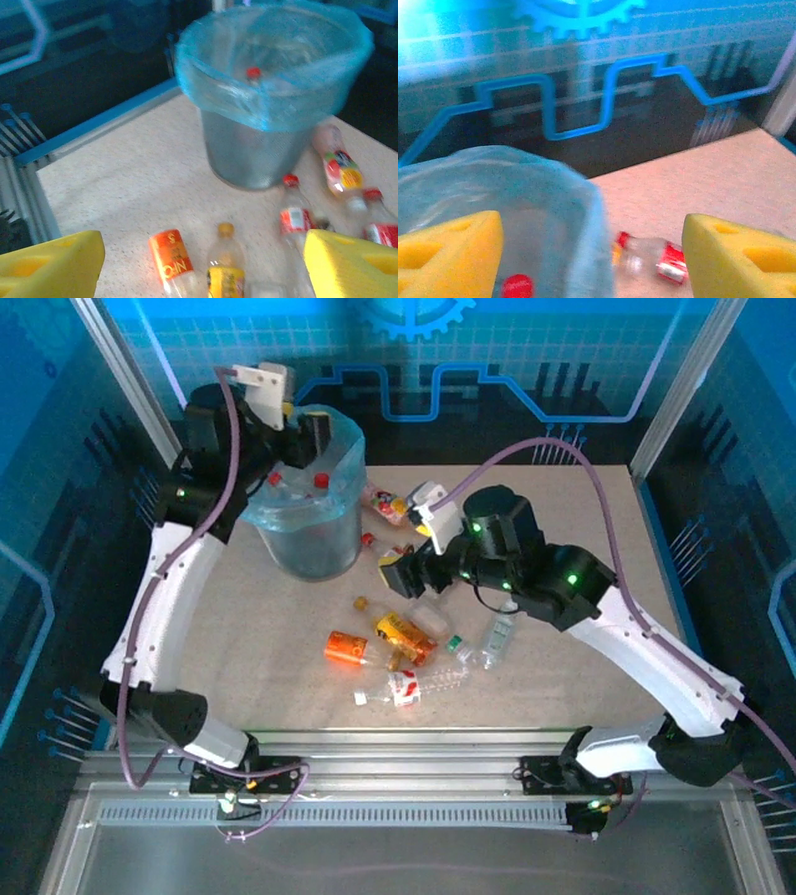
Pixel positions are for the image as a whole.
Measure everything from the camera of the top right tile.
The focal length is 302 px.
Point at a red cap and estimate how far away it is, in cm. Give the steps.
Pixel: (518, 289)
Endpoints: (502, 289), (533, 289)
Size in pixels = 533 - 502 = 31 px
Physical size: about 2.9 cm
Distance = focal length * physical size / size in pixels = 302 * 2.9 / 31 = 28.3 cm
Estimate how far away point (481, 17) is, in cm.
39.0
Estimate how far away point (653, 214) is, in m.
0.626
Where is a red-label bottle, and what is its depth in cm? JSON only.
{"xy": [653, 258], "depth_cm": 50.9}
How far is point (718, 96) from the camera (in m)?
0.698
